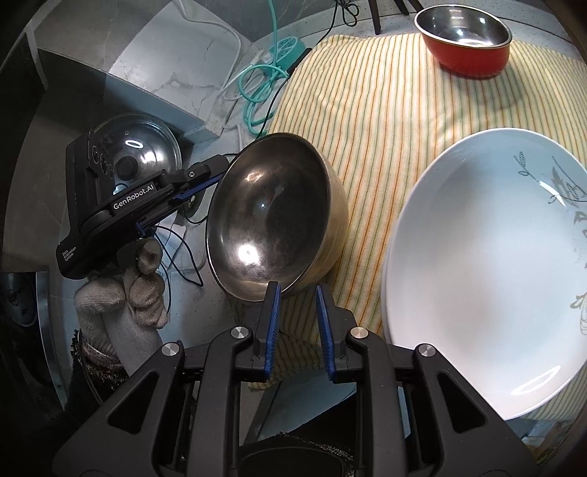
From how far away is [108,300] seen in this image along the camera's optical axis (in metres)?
0.136

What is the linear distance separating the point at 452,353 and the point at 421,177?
11.1 cm

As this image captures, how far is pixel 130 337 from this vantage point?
147 millimetres

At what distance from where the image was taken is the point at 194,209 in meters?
0.446

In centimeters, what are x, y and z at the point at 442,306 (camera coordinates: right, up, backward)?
(9.3, -4.5, -11.6)

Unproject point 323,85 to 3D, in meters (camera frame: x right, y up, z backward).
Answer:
(0.038, 0.201, -0.257)

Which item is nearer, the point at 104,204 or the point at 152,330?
the point at 104,204

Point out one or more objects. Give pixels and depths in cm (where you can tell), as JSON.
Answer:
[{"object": "red bowl", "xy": [466, 55]}, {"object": "pot lid", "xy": [147, 154], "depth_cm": 47.4}, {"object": "white leaf-patterned plate", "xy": [495, 275]}]

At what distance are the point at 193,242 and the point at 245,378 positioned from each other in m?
0.408

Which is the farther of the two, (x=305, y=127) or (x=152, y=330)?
(x=305, y=127)

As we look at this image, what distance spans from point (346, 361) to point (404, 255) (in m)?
0.073

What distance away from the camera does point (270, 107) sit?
1.143 ft

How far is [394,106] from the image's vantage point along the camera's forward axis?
18.8cm

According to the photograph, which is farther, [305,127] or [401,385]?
[305,127]

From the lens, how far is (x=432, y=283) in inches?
4.77

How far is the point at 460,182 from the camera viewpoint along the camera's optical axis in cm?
10.7

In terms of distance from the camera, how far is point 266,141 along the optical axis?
177 mm

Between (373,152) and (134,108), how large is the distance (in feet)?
1.861
